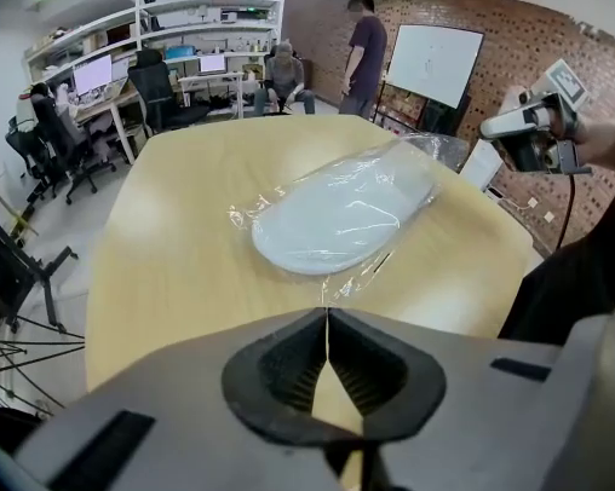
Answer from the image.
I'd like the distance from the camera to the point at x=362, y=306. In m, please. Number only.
0.142
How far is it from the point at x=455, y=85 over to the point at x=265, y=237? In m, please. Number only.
2.453
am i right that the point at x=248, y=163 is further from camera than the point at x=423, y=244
yes
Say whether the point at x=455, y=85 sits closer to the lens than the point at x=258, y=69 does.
yes
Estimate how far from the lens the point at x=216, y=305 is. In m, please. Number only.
0.135
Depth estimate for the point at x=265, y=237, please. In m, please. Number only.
0.173
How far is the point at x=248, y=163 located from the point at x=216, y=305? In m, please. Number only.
0.213
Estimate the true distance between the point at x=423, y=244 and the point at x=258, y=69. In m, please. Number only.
3.386
